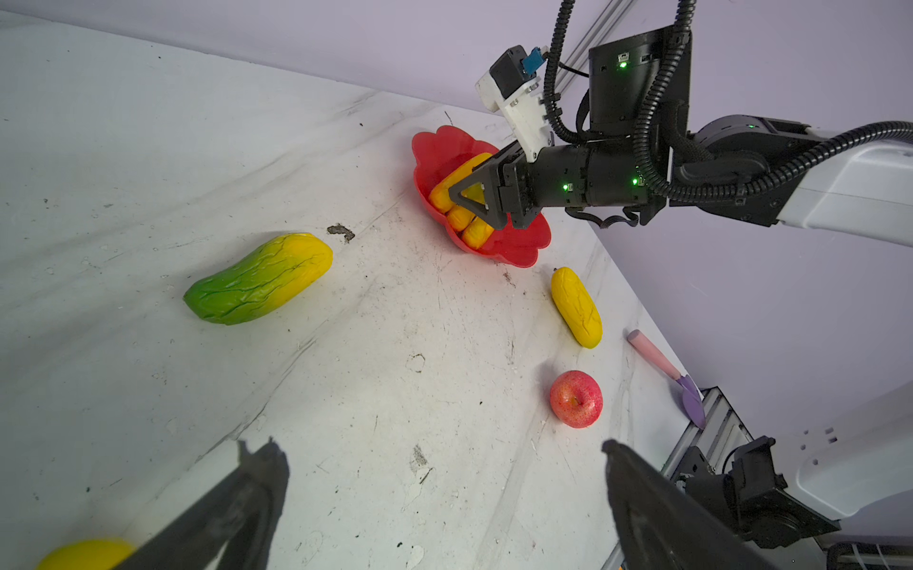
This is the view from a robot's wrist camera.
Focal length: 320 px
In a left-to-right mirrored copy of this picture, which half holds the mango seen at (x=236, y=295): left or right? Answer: Right.
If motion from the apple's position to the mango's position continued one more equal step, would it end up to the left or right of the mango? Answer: Left.
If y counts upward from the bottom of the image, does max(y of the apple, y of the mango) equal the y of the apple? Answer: No.
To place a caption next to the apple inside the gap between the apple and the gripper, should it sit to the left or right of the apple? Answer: Left.
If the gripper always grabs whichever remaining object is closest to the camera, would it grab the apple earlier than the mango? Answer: No.
